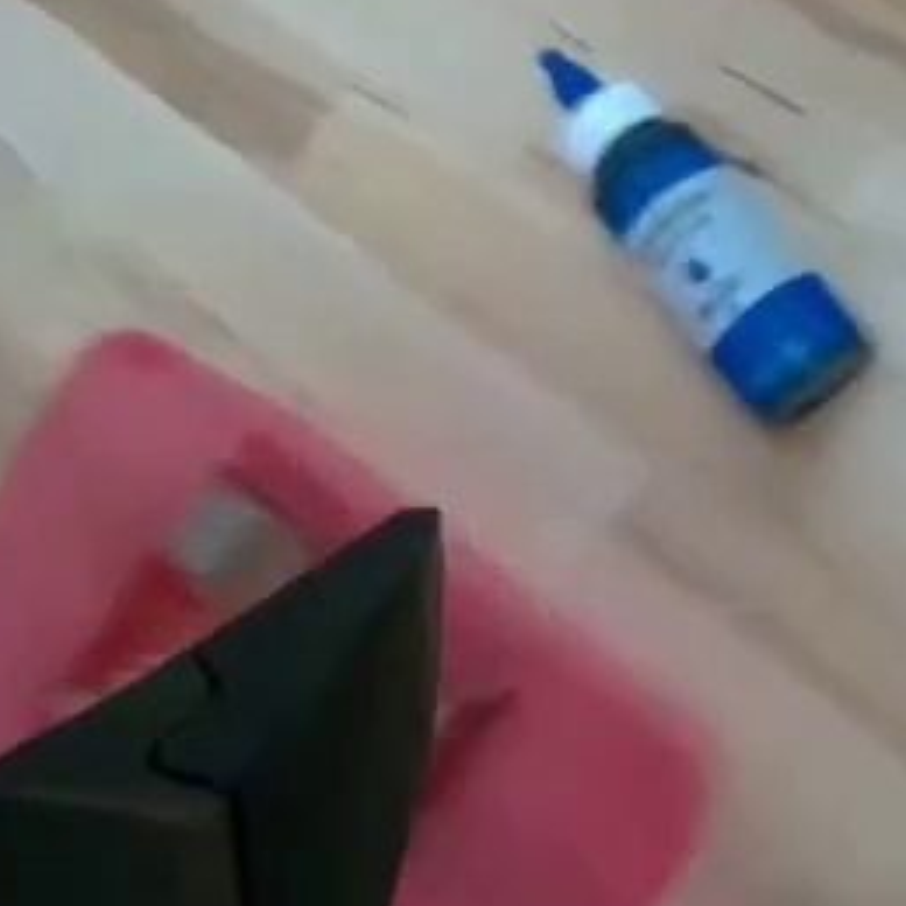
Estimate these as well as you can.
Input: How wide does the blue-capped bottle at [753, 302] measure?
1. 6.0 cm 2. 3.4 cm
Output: 2. 3.4 cm
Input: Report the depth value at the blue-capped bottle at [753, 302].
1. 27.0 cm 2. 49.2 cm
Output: 1. 27.0 cm
